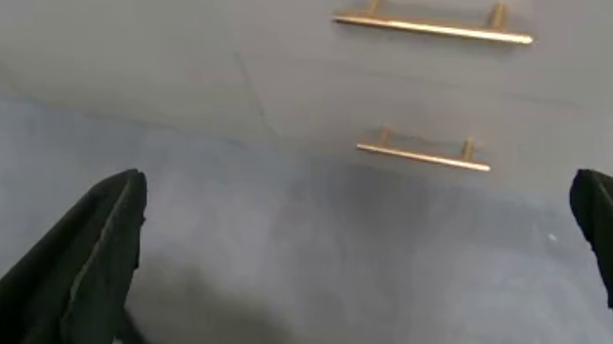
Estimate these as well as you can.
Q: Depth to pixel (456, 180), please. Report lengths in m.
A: about 0.753 meters
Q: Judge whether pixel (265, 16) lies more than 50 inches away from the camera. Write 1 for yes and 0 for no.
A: 0
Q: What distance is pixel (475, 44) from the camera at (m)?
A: about 0.461 meters
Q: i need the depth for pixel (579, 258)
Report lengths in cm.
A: about 72.8 centimeters
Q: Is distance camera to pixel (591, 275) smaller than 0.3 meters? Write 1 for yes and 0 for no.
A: 0
